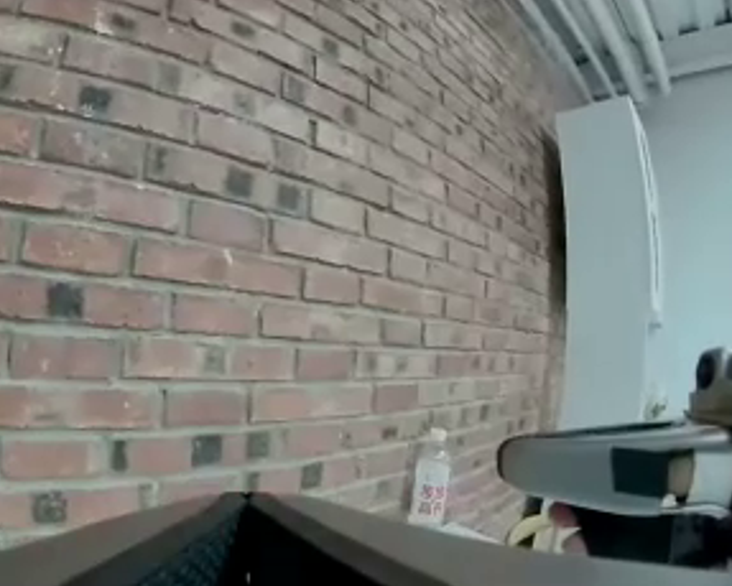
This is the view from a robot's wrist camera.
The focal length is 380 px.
How far away does the surface at 200,337 sit from the point where this was shot?
Answer:
43.4 centimeters.
14 centimeters — is the surface at 65,391 closer than that to the camera?
Answer:
Nope.
If you measured from the camera, would the surface at 59,357 or the surface at 549,215 be closer?
Answer:
The surface at 59,357.
closer to camera: the surface at 493,64 or the surface at 11,416?
Answer:
The surface at 11,416.
